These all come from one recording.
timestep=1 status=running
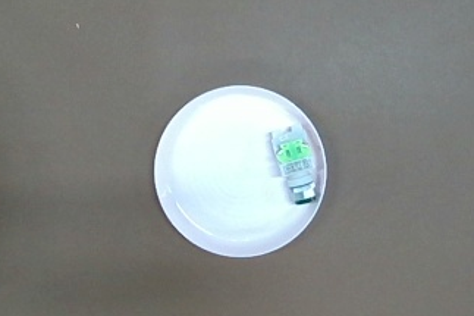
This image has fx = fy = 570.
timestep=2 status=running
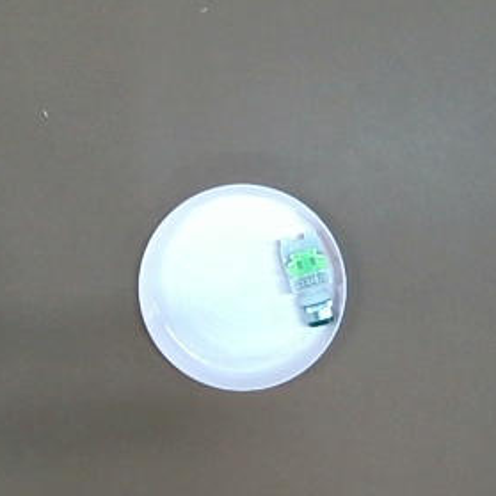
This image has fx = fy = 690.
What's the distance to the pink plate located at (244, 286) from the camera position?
About 621 mm.
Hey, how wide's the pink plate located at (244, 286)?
About 185 mm.
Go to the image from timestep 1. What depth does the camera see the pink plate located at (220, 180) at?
About 619 mm.
